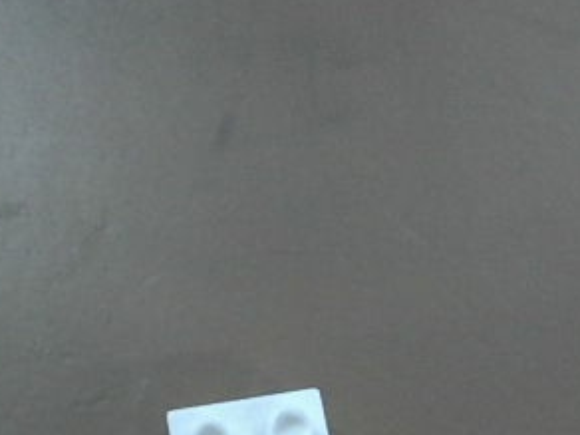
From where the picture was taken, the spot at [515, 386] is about 21.3 cm away.
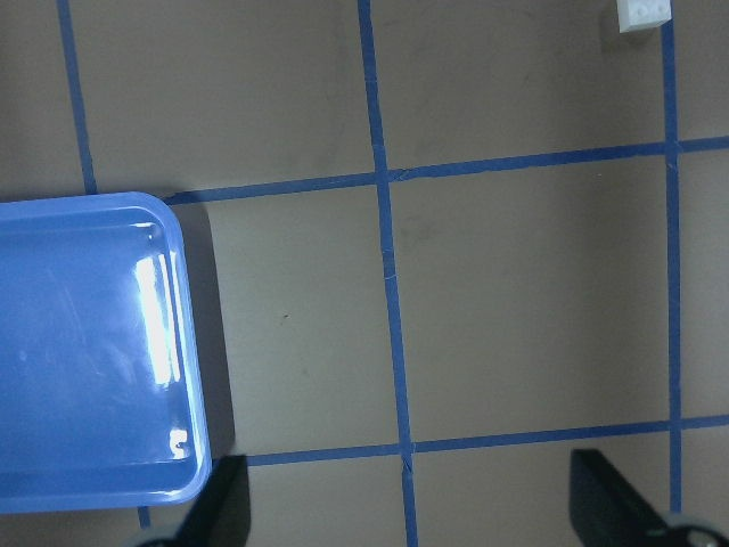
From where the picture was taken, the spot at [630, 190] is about 43.8 cm away.
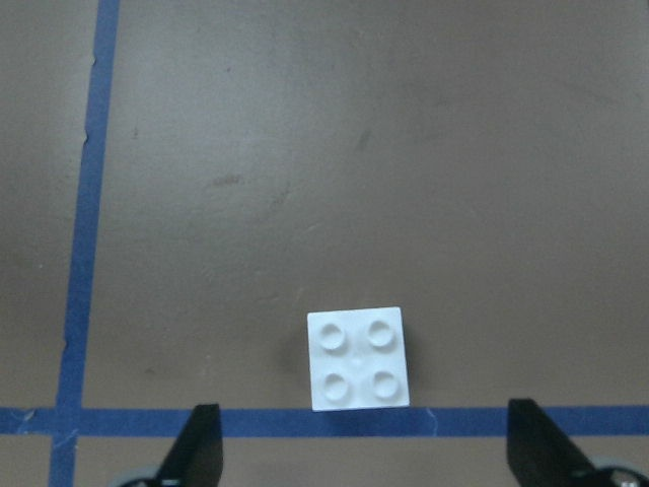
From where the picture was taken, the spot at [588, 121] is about 18.6 cm away.
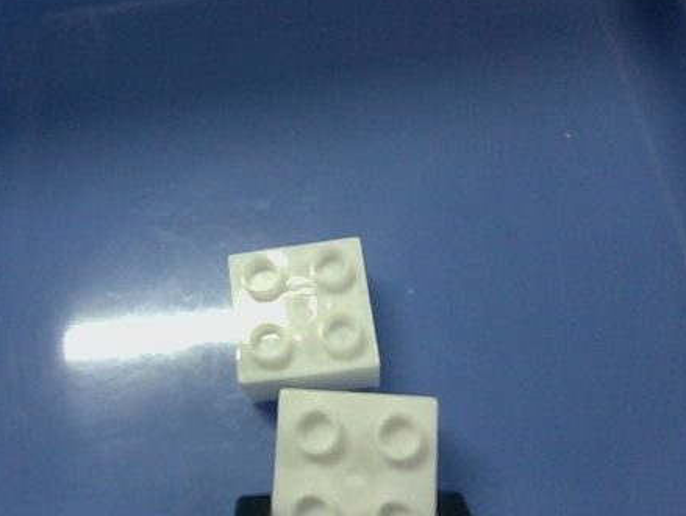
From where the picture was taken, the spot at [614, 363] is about 17.7 cm away.
